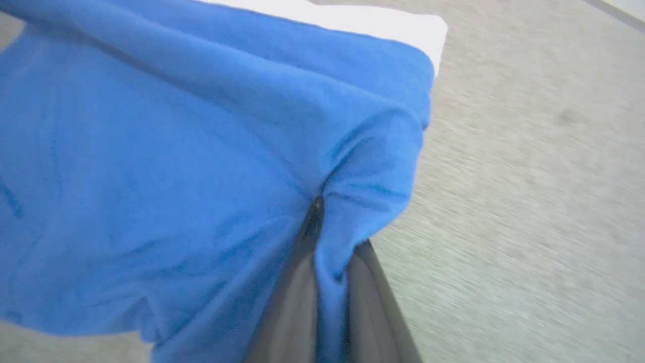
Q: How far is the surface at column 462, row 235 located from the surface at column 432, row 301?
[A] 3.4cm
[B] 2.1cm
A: A
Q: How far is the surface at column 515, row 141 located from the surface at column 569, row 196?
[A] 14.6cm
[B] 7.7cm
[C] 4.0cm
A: C
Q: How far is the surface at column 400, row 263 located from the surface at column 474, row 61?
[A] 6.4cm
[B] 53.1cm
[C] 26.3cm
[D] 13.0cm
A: D
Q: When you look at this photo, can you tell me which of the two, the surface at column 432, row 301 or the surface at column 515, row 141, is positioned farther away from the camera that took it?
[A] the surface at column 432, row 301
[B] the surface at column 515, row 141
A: B
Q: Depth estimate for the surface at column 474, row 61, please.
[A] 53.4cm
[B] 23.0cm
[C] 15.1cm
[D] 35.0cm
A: C
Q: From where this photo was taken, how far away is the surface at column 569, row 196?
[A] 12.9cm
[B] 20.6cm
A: A
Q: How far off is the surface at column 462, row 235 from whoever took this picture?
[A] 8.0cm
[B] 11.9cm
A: B
